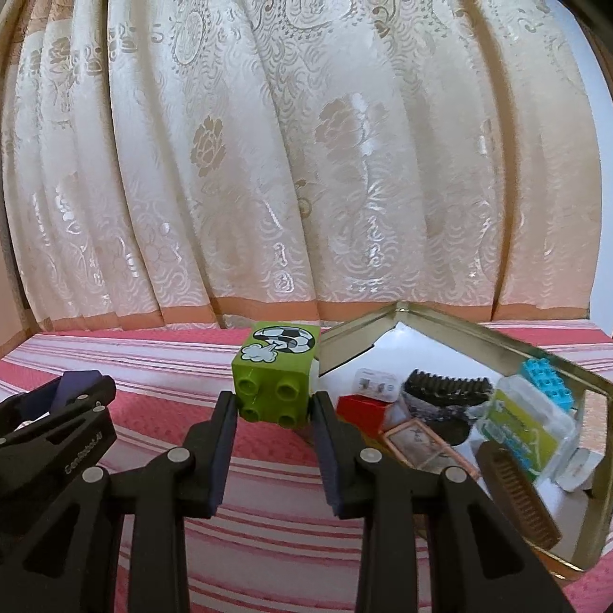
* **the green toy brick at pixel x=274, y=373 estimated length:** 4.7 centimeters.
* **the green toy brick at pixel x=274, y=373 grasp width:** 3.1 centimeters.
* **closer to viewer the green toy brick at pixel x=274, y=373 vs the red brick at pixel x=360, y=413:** The green toy brick.
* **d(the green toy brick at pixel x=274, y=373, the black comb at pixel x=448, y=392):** 14.8 centimeters.
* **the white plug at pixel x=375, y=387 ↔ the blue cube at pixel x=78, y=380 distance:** 22.1 centimeters.
